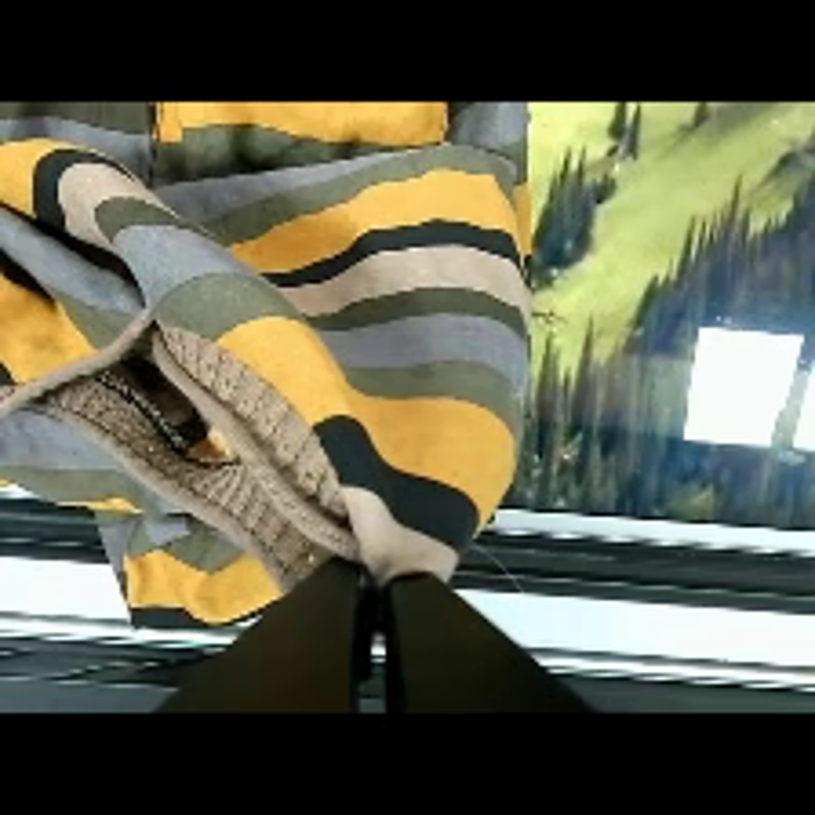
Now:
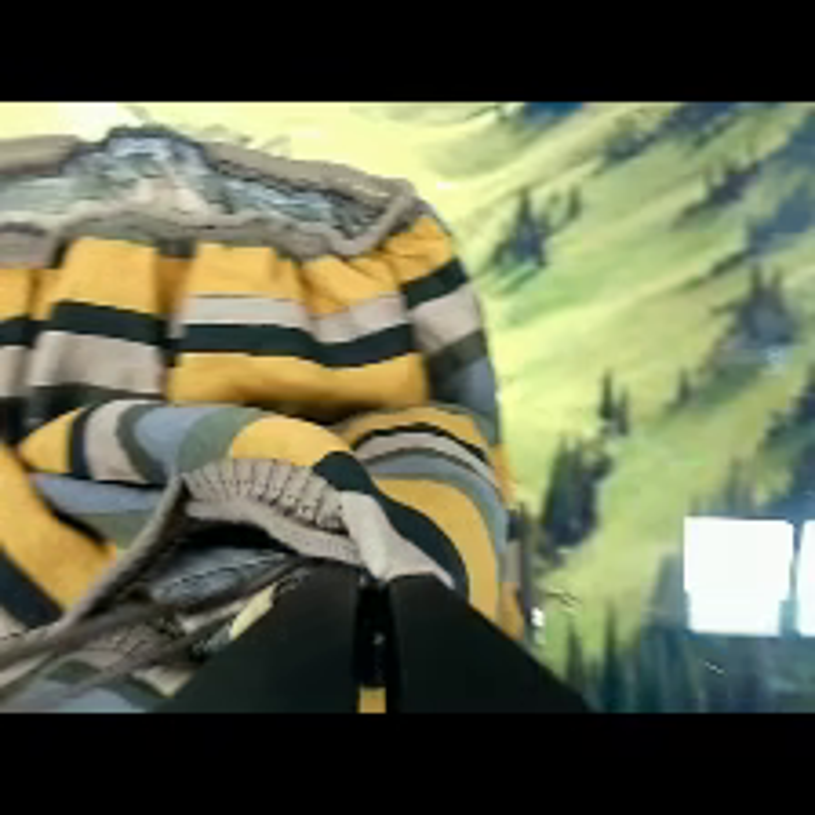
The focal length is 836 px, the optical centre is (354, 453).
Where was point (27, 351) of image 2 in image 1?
out of view
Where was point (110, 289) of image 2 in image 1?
out of view
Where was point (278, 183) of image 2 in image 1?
out of view
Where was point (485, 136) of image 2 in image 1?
out of view
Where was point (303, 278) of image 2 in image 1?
out of view
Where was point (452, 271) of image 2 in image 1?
out of view
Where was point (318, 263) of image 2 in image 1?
out of view
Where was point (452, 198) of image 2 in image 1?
out of view
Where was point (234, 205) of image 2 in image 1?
out of view
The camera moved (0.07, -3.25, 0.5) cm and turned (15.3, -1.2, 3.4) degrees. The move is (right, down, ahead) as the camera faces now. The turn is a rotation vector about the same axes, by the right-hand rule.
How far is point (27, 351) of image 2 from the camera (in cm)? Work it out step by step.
In image 1: out of view, so can't triangulate
Depth ≈ 39.0 cm
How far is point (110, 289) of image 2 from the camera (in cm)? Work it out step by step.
In image 1: out of view, so can't triangulate
Depth ≈ 38.3 cm
